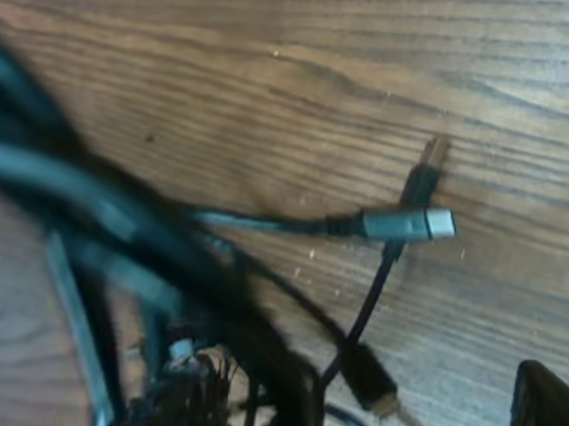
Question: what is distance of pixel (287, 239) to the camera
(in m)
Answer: Approximately 0.251 m.

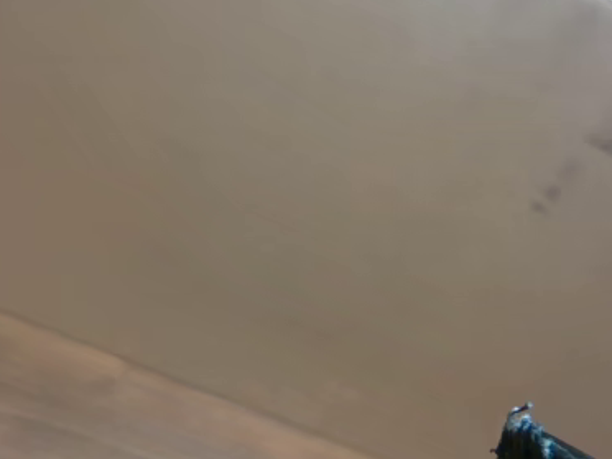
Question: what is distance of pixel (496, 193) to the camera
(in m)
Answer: Approximately 0.727 m.

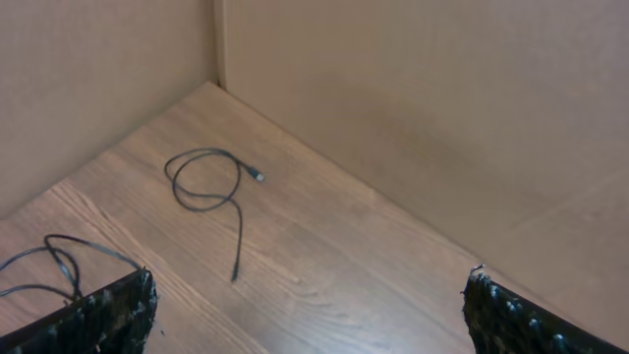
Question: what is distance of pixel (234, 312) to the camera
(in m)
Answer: Approximately 0.526 m.

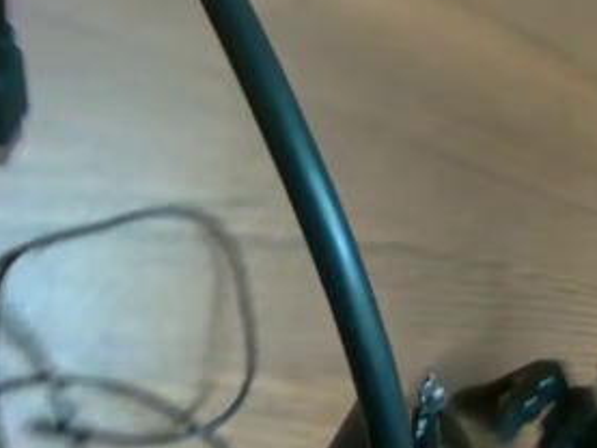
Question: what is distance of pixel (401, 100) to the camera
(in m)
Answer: Approximately 0.609 m.

